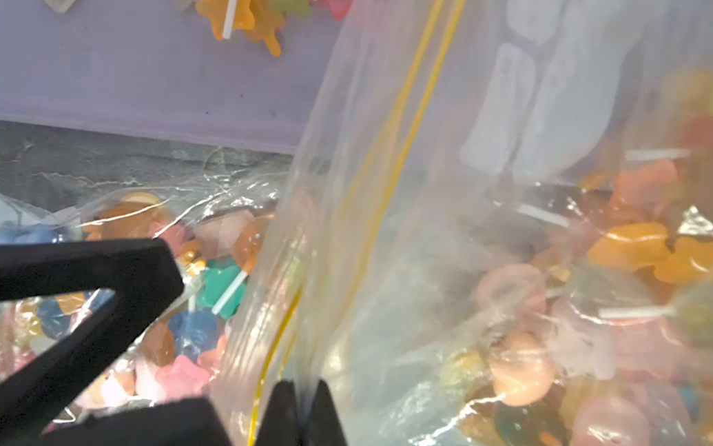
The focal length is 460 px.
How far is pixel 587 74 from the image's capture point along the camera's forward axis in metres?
0.152

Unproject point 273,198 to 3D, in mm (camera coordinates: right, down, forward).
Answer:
(-34, -10, 187)

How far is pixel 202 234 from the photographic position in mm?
192

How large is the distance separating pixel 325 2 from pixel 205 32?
0.050m

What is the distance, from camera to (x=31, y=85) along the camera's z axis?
181mm

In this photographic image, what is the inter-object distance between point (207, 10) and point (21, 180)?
12.1 centimetres

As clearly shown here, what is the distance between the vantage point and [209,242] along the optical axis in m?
0.193

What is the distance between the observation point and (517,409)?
0.634ft

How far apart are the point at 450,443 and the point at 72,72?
21.0 centimetres

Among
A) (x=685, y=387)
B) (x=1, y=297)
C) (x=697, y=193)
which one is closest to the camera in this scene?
(x=1, y=297)

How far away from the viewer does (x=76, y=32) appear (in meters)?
0.172

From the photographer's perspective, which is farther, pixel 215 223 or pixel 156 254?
pixel 215 223

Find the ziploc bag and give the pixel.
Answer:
(559,68)

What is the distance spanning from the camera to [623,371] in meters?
0.183

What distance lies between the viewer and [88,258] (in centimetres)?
9.9

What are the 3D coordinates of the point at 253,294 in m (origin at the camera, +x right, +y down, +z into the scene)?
(-0.041, 0.025, 0.186)

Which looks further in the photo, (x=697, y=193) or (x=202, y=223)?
(x=202, y=223)

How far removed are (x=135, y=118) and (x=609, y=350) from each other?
0.194m
